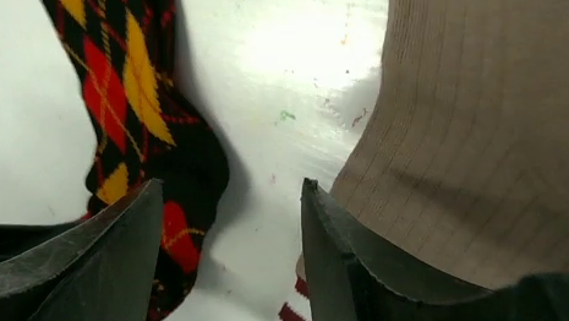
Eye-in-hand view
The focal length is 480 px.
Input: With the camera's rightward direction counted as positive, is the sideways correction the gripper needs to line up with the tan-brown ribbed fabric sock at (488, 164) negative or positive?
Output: Positive.
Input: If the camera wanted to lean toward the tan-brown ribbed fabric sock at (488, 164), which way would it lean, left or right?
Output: Right.
